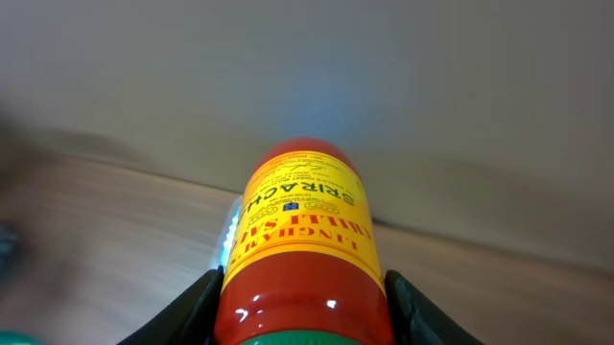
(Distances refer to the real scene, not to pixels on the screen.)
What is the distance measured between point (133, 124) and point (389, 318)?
0.520 metres

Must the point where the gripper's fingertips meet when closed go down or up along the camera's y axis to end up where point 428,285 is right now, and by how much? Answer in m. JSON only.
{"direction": "down", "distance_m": 0.087}

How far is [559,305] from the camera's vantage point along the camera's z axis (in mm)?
288

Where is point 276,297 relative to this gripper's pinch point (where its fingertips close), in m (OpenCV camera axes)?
(-0.006, -0.006, -0.024)

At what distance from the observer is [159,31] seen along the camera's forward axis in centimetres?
30.9

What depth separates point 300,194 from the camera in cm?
9.7

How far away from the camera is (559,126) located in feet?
0.691

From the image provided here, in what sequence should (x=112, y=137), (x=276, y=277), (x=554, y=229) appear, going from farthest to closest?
(x=112, y=137) → (x=554, y=229) → (x=276, y=277)

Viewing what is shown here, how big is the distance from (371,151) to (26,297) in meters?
0.568

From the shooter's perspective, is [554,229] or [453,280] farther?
[453,280]

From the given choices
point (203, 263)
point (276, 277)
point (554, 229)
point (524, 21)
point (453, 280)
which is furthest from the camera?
point (203, 263)

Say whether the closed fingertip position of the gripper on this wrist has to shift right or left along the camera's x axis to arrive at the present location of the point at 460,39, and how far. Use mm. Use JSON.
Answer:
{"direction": "right", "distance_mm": 100}

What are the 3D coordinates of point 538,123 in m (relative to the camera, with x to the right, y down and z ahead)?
(0.164, -0.034, 0.216)

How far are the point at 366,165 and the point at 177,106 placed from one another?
0.252 m

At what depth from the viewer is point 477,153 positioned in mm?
258

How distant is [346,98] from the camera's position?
0.273 metres

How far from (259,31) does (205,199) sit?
0.333 m

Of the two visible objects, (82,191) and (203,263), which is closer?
(203,263)

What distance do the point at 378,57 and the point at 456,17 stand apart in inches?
2.25

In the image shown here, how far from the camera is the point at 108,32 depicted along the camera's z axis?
34.6 cm

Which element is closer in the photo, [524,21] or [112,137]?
[524,21]

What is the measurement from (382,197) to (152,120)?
0.346 metres

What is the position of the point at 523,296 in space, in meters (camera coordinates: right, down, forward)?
(0.214, 0.122, 0.301)

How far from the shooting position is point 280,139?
0.360 m

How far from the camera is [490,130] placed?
0.237 meters

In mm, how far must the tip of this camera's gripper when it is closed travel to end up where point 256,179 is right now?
42

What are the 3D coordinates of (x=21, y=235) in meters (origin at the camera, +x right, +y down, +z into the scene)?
(-0.543, 0.123, 0.593)
